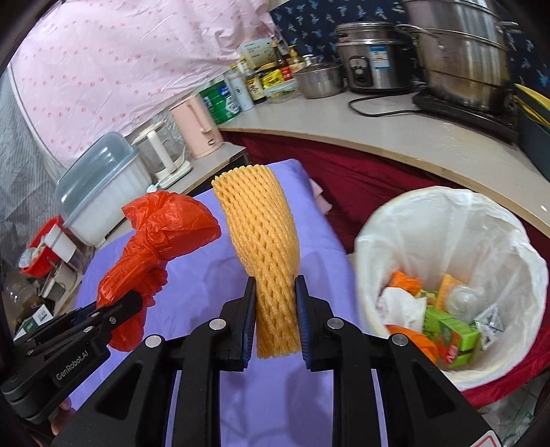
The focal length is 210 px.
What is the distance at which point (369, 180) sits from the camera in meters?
0.462

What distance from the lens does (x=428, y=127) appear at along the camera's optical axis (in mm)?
319

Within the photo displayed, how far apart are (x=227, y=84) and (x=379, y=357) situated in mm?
1008

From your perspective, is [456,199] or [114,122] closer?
[456,199]

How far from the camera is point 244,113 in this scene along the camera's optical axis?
828 mm

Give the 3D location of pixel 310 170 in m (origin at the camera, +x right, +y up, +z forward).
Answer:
(0.106, 0.191, 0.646)

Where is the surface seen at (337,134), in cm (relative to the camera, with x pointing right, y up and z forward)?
(12.5, 19.9, 39.5)

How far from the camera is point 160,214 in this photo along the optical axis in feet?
0.521

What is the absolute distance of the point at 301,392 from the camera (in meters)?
0.159

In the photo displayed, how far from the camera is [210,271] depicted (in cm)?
30.2

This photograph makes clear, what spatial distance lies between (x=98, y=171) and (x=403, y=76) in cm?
105.5

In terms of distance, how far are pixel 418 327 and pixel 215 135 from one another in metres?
0.853

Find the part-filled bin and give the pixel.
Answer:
[516,261]

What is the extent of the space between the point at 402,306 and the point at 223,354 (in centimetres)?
27.8

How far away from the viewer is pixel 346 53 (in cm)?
46.6

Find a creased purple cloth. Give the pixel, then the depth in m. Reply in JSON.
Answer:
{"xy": [193, 275], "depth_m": 0.308}

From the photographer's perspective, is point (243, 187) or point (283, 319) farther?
point (243, 187)

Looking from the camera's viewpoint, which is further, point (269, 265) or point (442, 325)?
point (442, 325)

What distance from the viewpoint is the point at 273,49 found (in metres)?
0.772
